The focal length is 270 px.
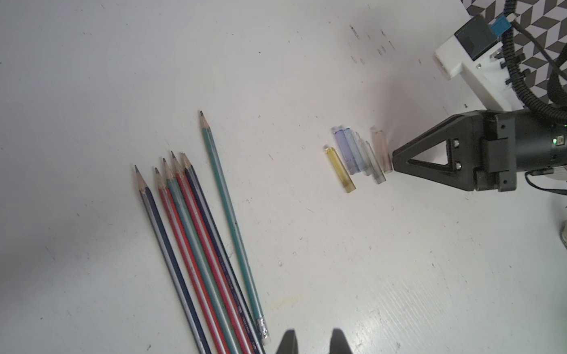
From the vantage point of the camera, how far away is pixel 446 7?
47.5 centimetres

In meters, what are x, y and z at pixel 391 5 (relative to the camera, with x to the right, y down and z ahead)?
(0.167, -0.246, 0.414)

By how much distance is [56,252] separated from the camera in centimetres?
18.5

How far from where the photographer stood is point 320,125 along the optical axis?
0.979ft

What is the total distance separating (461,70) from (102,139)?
31.5 cm

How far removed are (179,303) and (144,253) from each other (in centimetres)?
4.2

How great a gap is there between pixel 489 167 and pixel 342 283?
0.163 m

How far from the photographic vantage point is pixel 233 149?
9.92 inches

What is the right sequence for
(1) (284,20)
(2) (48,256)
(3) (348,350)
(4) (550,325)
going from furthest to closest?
(4) (550,325), (1) (284,20), (2) (48,256), (3) (348,350)

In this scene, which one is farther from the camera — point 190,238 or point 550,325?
point 550,325

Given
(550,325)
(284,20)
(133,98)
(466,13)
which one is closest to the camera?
(133,98)

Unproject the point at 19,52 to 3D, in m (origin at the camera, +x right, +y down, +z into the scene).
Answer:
(-0.188, -0.083, 0.212)

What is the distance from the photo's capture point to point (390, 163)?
0.320 metres

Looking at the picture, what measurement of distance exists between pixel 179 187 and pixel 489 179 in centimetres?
27.1

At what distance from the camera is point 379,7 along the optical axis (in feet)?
1.322

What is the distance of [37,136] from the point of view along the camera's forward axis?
0.658 ft

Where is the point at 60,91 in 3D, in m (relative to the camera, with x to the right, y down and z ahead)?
(-0.163, -0.058, 0.214)

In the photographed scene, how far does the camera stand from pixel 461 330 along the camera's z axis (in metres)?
0.291

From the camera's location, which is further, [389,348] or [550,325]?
[550,325]

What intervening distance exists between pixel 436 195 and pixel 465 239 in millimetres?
65

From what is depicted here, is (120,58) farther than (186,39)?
No

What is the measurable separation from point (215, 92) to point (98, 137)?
0.330ft

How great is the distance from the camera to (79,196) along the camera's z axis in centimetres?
19.8
